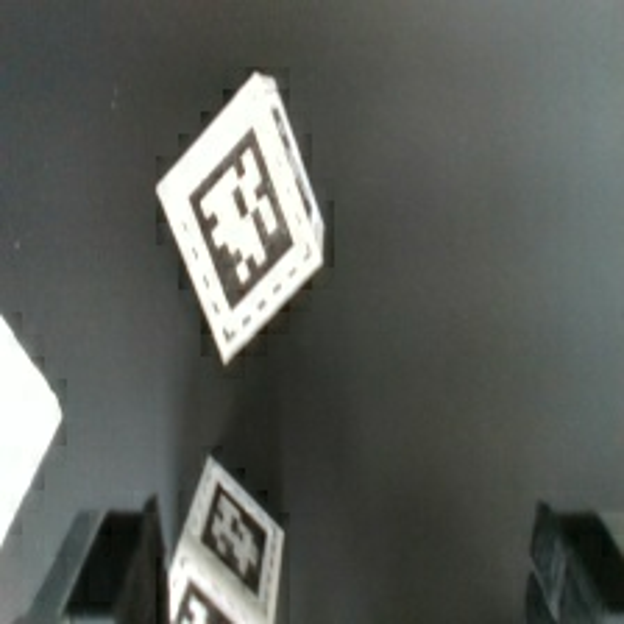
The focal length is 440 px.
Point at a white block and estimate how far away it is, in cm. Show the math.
Location: (240, 210)
Endpoints: (176, 241), (309, 191)
Span in pixels = √((309 − 176)² + (241 − 191)²) = 142 px
Actual span ≈ 3.9 cm
Distance = focal length × actual span ÷ span in pixels = 440 × 3.9 ÷ 142 = 12.1 cm
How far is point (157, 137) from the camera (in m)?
0.141
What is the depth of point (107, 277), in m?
0.147
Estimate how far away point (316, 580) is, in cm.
16.0
